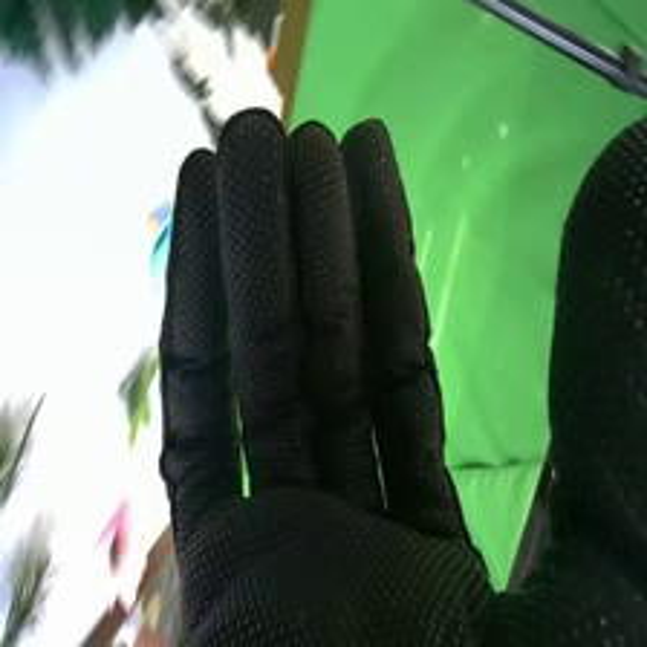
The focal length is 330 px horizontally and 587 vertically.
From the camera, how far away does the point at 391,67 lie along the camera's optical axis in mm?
1244

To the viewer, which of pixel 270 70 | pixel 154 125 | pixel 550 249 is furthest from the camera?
pixel 550 249

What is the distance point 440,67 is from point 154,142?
122.6 centimetres

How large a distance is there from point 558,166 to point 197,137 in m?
1.336

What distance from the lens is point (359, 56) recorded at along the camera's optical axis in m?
1.262

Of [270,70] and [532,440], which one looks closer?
[270,70]

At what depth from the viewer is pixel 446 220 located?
1249 mm

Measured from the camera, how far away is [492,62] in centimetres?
118.8

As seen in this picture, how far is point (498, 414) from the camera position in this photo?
4.135ft

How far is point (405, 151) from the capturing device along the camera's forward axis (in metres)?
1.256

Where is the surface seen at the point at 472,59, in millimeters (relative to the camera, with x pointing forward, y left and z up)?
(1197, -538, 545)

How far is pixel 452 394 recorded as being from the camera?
127.9 centimetres

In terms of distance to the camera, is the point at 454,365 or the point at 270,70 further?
the point at 454,365

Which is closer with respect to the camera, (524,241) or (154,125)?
(154,125)

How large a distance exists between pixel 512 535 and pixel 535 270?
588 mm

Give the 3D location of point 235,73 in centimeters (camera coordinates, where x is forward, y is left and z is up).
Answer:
(29.7, 8.3, 12.7)

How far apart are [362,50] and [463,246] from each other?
1.895 feet

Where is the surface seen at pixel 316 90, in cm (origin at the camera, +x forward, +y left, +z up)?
(130.2, 4.2, 51.9)

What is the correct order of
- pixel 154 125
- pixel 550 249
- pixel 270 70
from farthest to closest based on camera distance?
pixel 550 249, pixel 270 70, pixel 154 125

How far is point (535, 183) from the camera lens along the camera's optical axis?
3.911 feet

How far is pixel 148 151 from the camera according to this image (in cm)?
21.9

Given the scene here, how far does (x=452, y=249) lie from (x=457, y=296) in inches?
4.05

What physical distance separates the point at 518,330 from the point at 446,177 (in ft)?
1.399
